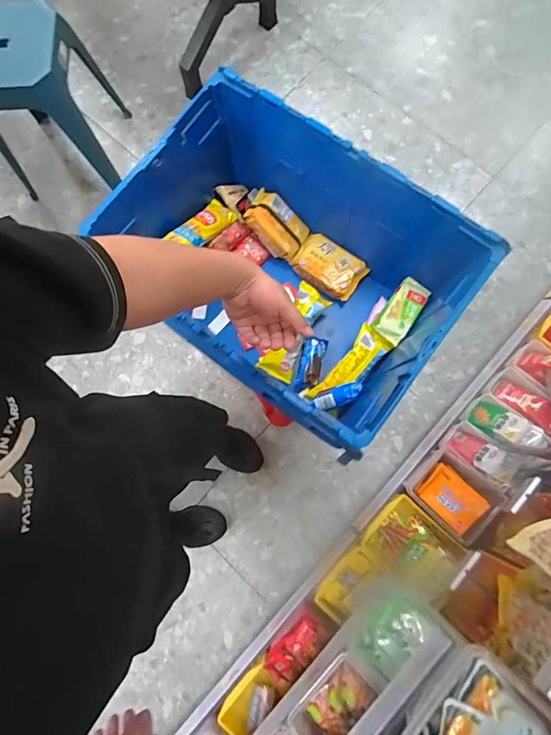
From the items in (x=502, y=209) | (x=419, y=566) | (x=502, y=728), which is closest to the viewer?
(x=502, y=728)

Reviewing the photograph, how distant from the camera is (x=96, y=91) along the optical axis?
1.604 metres

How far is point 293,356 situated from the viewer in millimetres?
904

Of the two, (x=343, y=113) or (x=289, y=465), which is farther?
(x=343, y=113)

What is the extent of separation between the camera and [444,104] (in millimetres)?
1679

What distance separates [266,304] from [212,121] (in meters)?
0.451

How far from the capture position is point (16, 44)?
1109 mm

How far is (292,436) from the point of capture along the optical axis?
4.468 ft

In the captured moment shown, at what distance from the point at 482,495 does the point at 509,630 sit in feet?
1.358

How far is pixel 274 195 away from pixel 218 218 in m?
0.133

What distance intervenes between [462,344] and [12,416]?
146.1 cm

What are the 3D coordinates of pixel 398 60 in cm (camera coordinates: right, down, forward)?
(49.1, -123.5, 167.3)

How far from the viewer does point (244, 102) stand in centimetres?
72.9

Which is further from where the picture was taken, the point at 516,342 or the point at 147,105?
the point at 147,105

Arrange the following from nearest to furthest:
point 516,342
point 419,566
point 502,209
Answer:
point 419,566
point 516,342
point 502,209

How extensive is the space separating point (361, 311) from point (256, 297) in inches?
18.94

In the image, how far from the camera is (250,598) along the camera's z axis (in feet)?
4.232

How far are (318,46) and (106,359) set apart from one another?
149.8cm

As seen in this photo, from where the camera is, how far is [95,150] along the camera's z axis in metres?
1.277

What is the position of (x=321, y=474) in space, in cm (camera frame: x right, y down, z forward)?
(14.3, 33.8, 133.5)

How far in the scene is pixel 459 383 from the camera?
1.422m

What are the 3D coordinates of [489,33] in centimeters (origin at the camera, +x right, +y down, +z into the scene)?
(87.3, -136.8, 171.8)

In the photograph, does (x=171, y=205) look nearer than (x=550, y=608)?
No
